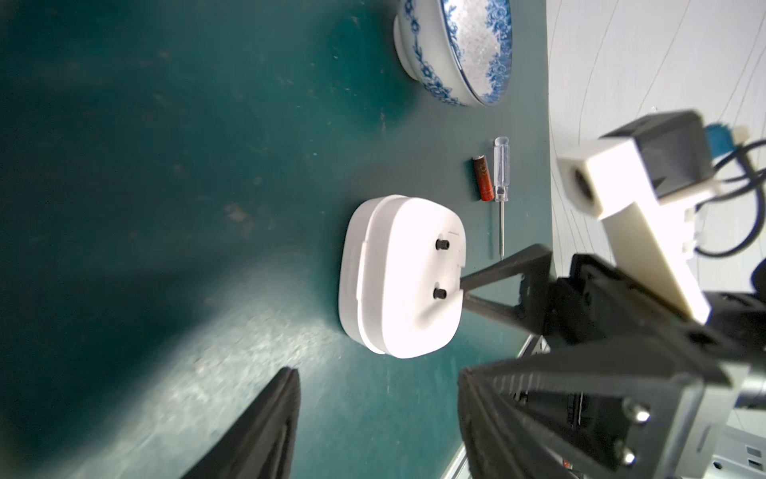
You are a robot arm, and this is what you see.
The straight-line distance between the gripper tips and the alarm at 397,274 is 6.0 cm.
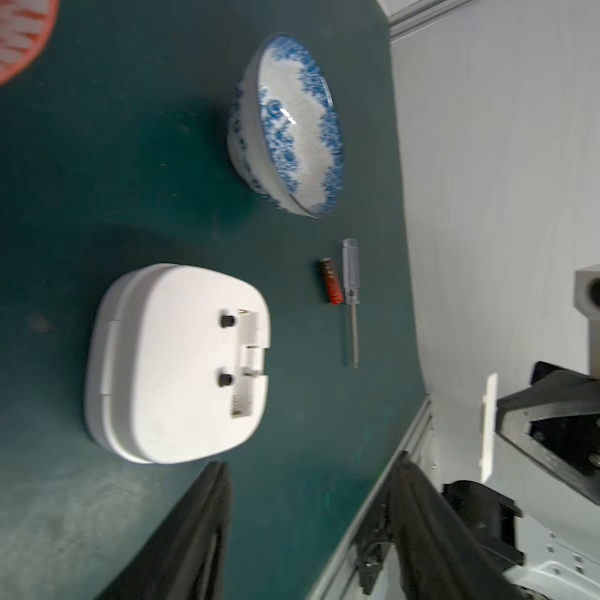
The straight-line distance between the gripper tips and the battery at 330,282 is 26.2 cm.
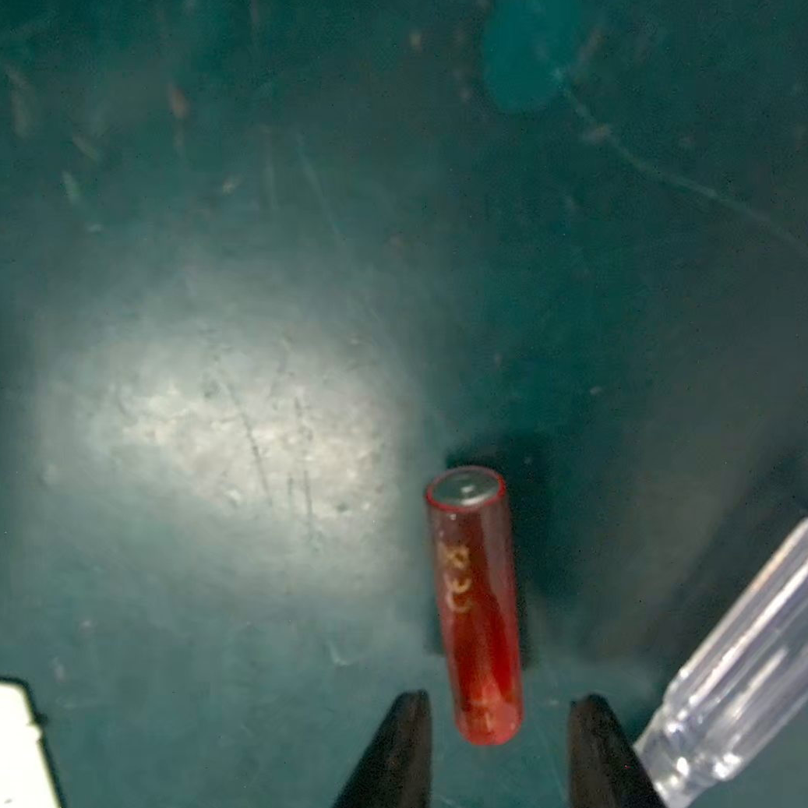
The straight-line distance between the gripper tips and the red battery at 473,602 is 2.4 cm.
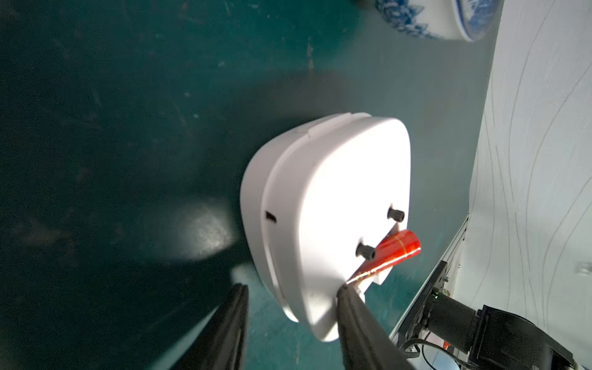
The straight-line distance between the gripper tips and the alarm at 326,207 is 4.7 cm.
